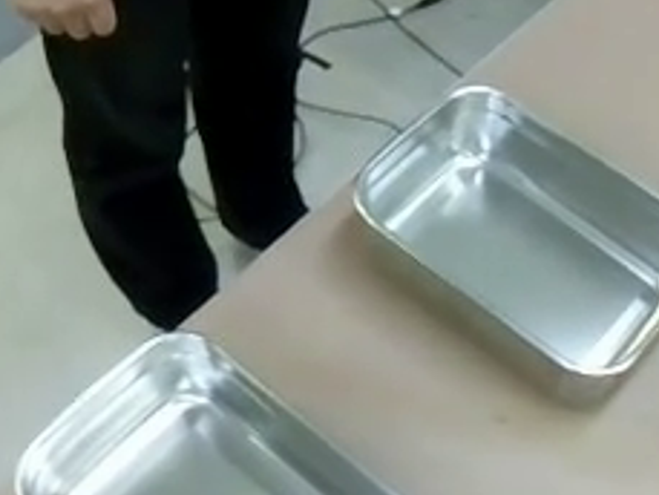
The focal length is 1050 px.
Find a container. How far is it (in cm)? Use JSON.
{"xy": [542, 248], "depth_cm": 61.2}
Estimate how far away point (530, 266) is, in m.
0.606
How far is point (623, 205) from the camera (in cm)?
58.8
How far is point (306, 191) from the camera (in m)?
1.753
